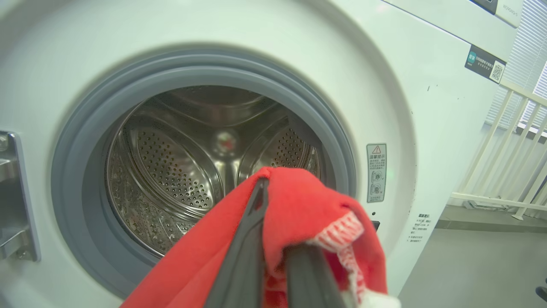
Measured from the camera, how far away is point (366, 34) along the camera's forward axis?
0.18m

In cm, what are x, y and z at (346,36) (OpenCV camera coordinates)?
(6.4, -11.4, 18.2)

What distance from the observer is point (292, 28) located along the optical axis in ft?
0.58

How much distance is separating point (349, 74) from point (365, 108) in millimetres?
43

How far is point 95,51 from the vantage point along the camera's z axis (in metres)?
0.16

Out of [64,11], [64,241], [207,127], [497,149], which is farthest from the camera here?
[497,149]

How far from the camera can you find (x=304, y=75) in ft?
0.63

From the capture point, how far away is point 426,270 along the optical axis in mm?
1091

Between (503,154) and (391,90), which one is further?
(503,154)

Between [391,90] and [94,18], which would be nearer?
[94,18]

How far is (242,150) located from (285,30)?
413 mm

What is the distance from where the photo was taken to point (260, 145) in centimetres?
56.5

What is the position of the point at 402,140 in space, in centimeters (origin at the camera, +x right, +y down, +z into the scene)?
(14.5, -2.7, 23.4)

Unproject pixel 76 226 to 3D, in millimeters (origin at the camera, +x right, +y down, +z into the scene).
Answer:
(-207, 65, 205)

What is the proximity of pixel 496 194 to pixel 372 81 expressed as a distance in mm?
1923

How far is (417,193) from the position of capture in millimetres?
254

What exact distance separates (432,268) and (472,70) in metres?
1.32

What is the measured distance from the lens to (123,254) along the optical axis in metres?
0.26

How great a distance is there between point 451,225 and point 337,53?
5.304 ft

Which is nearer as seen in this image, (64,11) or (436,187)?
(64,11)

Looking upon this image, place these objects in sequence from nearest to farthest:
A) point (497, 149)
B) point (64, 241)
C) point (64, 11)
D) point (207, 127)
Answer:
point (64, 11) < point (64, 241) < point (207, 127) < point (497, 149)

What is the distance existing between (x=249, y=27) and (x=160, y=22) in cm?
7.1

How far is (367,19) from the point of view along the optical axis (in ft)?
0.59
